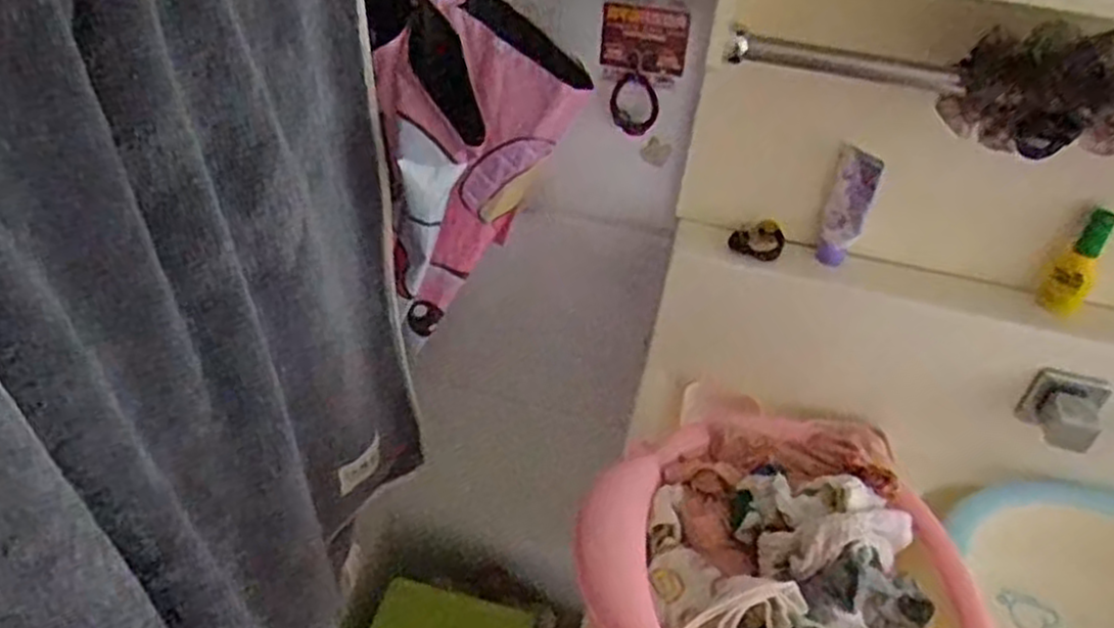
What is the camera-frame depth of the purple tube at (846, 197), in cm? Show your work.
Edges: (865, 151), (829, 266)
Real span across the view ≈ 10.7 cm
Span in the image = sqrt((865 - 829)^2 + (266 - 151)^2) = 121 px
Focal length ≈ 820 px
Depth = focal length * real span / span in the image = 820 * 10.7 / 121 = 72.5 cm
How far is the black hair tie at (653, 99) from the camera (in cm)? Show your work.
Edges: (635, 71), (635, 136)
Real span across the view ≈ 5.9 cm
Span in the image = 136 - 71 = 65 px
Depth = focal length * real span / span in the image = 820 * 5.9 / 65 = 74.4 cm
